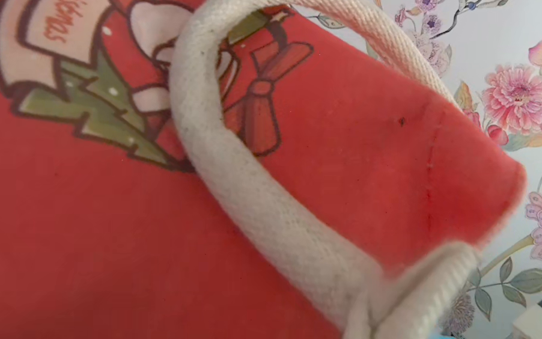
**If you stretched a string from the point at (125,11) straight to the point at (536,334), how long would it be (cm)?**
Somewhere around 23.0 centimeters.

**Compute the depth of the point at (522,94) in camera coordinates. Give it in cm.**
I'd say 59.1 centimeters.

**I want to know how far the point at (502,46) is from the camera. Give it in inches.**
Somewhere near 23.1 inches.

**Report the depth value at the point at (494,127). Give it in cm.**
About 62.3 centimeters.

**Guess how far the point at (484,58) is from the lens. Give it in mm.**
That's 605 millimeters.

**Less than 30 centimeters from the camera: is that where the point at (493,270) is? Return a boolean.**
false

